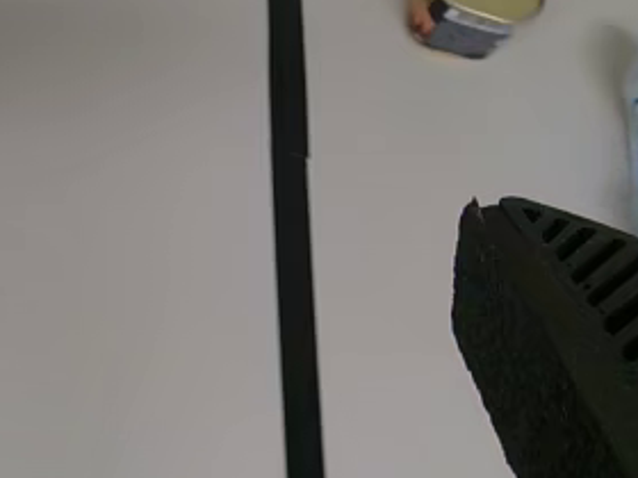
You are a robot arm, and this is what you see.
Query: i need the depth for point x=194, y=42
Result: around 0.443 metres
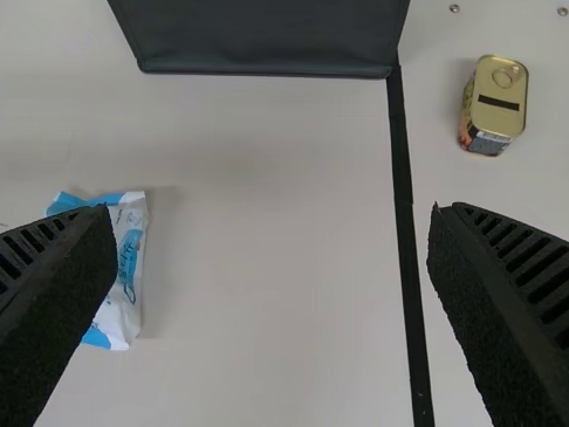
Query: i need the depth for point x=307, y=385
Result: around 0.408 metres
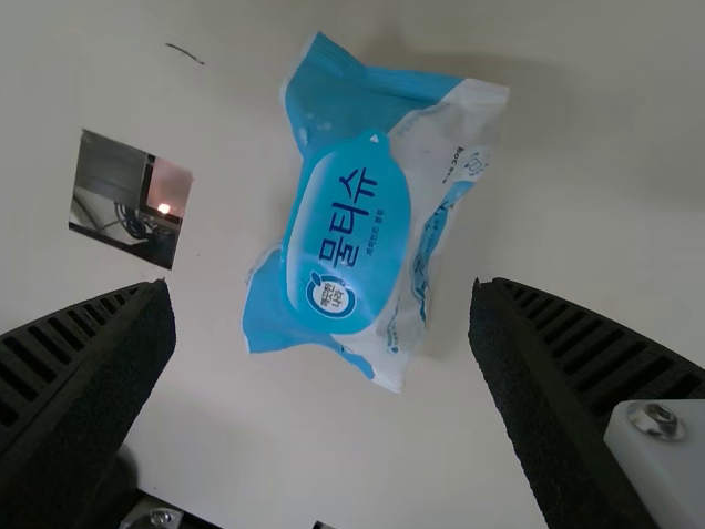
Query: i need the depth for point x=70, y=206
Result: around 0.255 metres
